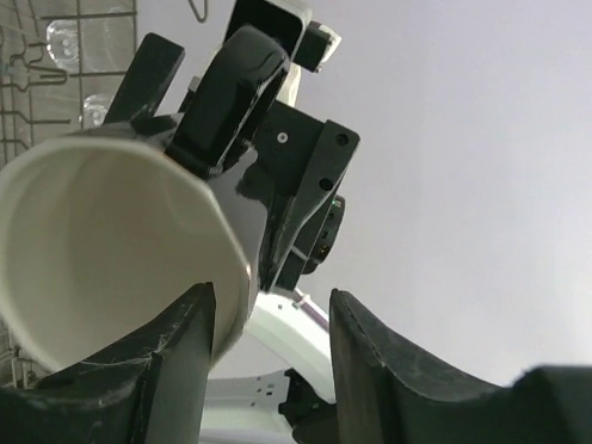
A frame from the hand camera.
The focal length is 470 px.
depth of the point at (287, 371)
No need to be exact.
544 millimeters
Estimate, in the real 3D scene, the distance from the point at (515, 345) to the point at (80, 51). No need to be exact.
851 millimeters
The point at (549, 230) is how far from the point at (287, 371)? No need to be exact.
542 millimeters
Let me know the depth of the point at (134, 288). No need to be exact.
154 millimeters
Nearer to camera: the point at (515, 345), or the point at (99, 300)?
the point at (99, 300)
